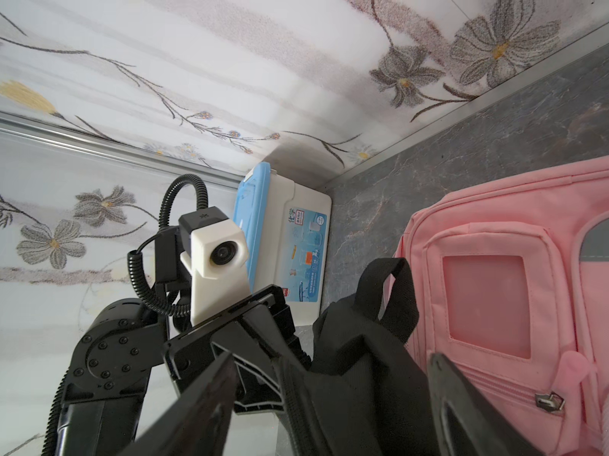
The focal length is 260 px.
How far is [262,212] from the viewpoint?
1.710ft

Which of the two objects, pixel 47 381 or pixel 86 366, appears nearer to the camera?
pixel 86 366

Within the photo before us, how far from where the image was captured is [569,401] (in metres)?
0.158

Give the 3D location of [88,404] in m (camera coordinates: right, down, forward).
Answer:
(-0.185, 0.142, 0.243)

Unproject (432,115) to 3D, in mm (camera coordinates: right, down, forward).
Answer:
(199, -162, 376)

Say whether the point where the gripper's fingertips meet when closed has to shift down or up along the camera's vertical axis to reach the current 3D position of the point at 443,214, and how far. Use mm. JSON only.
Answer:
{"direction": "up", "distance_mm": 62}

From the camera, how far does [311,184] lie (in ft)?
2.238

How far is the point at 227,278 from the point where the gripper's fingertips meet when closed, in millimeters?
120

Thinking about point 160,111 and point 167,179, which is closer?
point 160,111

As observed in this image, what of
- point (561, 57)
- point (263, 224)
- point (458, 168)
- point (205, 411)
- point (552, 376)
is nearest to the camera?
point (205, 411)

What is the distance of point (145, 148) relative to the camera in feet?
2.124

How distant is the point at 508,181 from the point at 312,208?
0.410 meters

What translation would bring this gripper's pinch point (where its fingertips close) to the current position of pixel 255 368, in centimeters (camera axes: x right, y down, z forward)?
(-4.0, 3.5, 7.3)

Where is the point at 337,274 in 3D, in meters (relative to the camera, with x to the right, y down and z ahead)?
(0.072, 0.092, 0.545)

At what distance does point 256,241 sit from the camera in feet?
1.674

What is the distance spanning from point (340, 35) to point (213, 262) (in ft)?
0.892

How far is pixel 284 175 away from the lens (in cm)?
66.6

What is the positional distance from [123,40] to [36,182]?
0.430 m

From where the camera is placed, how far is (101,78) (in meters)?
0.431

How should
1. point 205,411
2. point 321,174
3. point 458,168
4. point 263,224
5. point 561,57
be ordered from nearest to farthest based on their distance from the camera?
point 205,411 → point 561,57 → point 458,168 → point 263,224 → point 321,174

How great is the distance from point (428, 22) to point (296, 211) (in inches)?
14.99

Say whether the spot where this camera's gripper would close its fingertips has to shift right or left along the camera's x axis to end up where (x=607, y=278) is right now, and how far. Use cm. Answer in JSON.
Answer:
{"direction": "right", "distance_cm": 18.2}

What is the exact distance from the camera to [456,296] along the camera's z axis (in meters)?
0.237

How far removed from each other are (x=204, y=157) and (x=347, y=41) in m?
0.468

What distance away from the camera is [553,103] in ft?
0.741

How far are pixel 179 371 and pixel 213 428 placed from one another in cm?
11.5

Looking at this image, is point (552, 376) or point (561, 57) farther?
point (561, 57)
